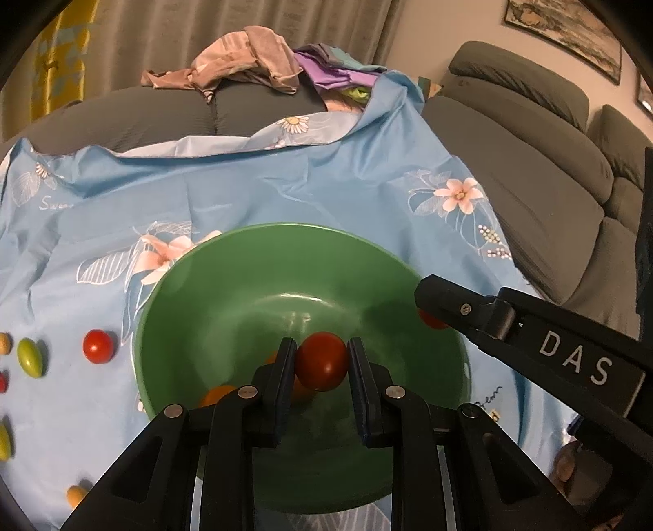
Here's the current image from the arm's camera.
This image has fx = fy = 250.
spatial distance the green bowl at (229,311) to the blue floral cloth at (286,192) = 0.254 m
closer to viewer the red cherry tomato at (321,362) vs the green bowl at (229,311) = the red cherry tomato
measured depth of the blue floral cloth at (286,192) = 0.393 m
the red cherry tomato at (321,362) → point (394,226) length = 0.351 m
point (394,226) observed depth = 0.412 m
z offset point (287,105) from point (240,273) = 0.266 m
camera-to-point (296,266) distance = 0.224 m
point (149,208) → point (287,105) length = 0.381 m
